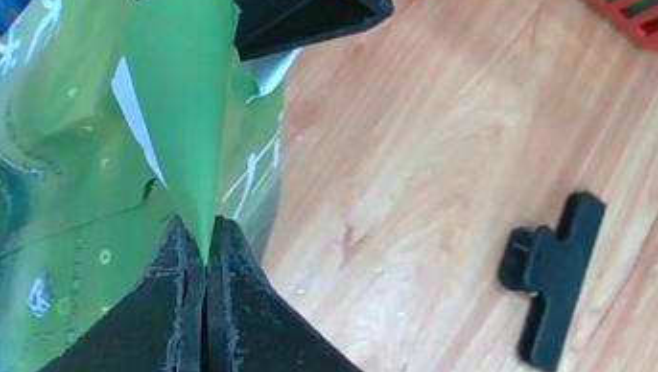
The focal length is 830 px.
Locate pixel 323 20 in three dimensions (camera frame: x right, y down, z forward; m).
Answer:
(-0.002, -0.041, 0.206)

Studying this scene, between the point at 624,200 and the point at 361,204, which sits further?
the point at 624,200

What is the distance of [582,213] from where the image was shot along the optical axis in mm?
475

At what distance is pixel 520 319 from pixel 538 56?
6.02 inches

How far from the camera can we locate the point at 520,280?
456mm

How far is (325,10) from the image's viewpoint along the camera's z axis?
20.4cm

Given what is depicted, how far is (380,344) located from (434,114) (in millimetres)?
132

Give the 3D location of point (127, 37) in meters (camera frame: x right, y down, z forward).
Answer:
(-0.035, -0.026, 0.140)

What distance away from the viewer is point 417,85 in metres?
0.48

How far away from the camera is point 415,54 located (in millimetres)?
483

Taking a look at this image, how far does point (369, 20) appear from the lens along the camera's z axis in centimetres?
20.0

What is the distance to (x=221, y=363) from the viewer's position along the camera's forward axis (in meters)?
0.09

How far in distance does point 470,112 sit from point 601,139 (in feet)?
0.26

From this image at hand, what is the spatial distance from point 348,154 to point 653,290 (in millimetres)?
184

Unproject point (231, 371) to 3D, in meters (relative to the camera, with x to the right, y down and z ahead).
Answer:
(-0.010, 0.018, 0.082)

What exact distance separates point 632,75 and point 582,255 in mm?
120

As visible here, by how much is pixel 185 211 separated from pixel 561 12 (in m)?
0.43

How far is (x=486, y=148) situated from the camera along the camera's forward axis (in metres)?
0.48

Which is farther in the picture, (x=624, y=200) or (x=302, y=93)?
(x=624, y=200)

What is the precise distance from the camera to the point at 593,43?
51.4 cm
